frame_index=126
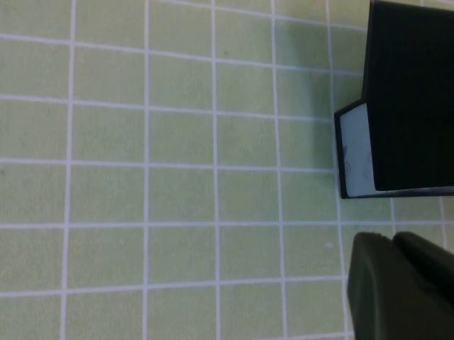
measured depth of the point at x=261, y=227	12.3 inches.
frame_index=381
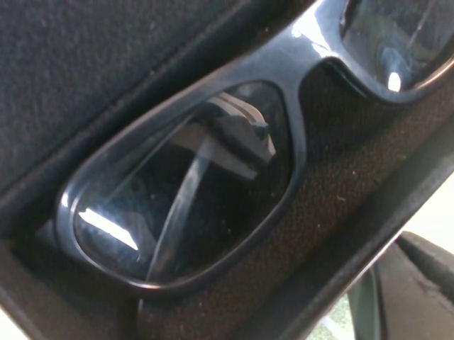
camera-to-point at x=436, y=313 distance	3.0 inches.
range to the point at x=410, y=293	3.2 inches.
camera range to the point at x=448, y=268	3.6 inches.
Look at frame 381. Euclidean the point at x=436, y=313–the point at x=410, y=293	0.3 inches.
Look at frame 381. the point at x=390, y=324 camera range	2.9 inches.
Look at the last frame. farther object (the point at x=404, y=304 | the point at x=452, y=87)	The point at x=452, y=87.
